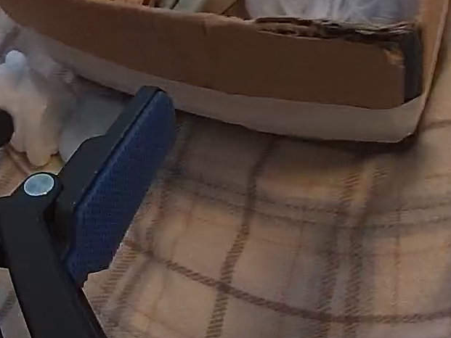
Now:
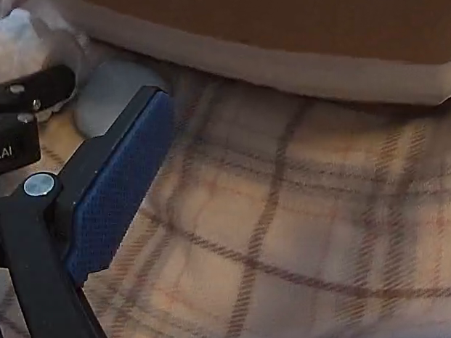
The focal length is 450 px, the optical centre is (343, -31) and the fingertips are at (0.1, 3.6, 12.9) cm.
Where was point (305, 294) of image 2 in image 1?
[272, 318]
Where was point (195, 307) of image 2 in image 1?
[173, 328]
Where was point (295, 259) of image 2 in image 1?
[263, 285]
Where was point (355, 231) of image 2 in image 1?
[318, 261]
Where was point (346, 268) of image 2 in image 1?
[310, 294]
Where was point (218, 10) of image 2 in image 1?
[182, 59]
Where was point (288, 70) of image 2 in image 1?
[252, 112]
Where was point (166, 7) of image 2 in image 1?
[138, 54]
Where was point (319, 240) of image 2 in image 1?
[286, 268]
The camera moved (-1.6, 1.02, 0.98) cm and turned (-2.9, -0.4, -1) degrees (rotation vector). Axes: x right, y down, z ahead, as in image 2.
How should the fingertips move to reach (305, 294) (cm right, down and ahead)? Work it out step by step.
Match in image 1: (272, 318)
Lens distortion: too large to triangulate
Depth by eye ≈ 14.1 cm
Right of the camera ≈ -1.5 cm
Down from the camera ≈ 12.7 cm
Offset = (right, down, depth) - fingertips = (-1.5, 12.7, 14.1) - (0.1, 3.6, 12.9) = (-1.6, 9.1, 1.2) cm
Between the fingers? no
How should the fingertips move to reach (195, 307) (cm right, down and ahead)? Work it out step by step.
Match in image 1: (173, 328)
Lens distortion: too large to triangulate
Depth by eye ≈ 13.8 cm
Right of the camera ≈ -6.1 cm
Down from the camera ≈ 14.0 cm
Offset = (right, down, depth) - fingertips = (-6.1, 14.0, 13.8) - (0.1, 3.6, 12.9) = (-6.2, 10.4, 0.9) cm
Between the fingers? no
